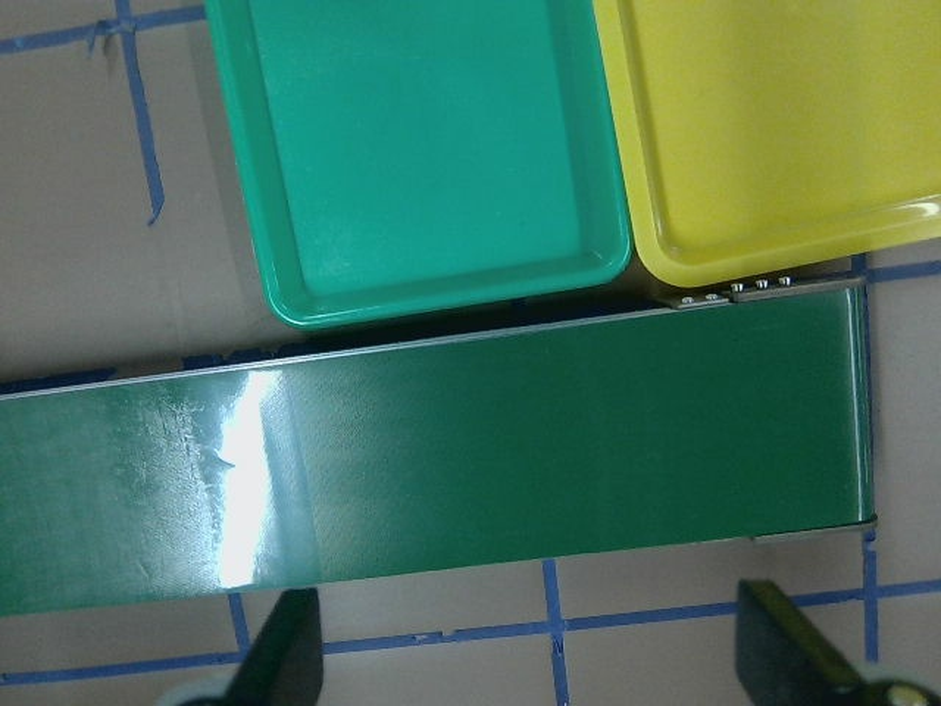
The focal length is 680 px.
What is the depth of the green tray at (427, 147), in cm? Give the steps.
Physical size ≈ 24.6 cm
Edge pixels: (240, 168), (609, 110)
Apparent size = √((609 − 240)² + (168 − 110)²) = 374 px
Distance = focal length × physical size / apparent size = 680 × 24.6 / 374 = 44.7 cm
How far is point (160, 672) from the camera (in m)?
0.547
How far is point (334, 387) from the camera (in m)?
0.430
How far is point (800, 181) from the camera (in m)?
0.463
